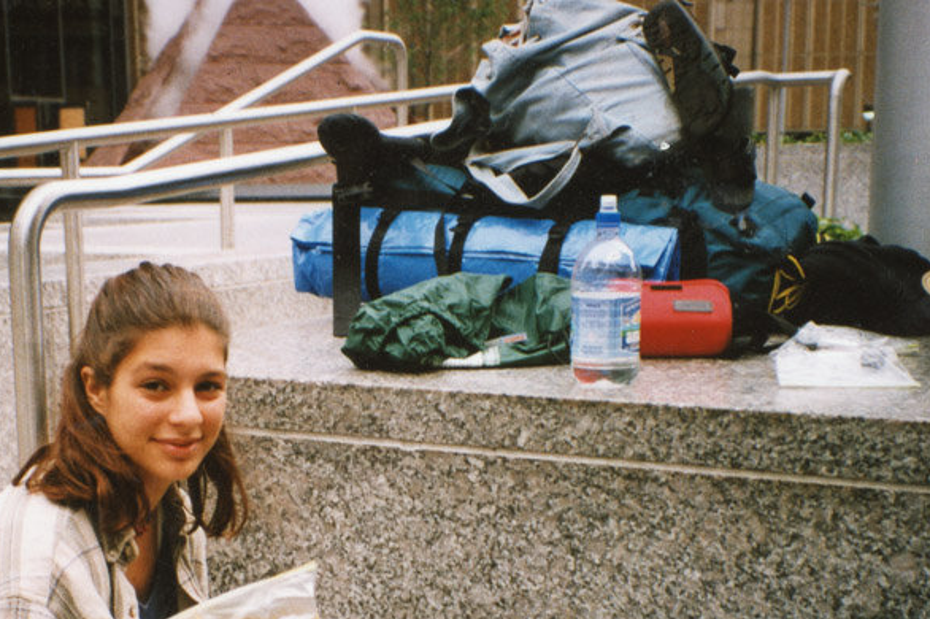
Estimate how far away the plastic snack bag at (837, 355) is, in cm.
253.3
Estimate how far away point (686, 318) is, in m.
2.87
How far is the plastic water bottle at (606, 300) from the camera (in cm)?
251.0
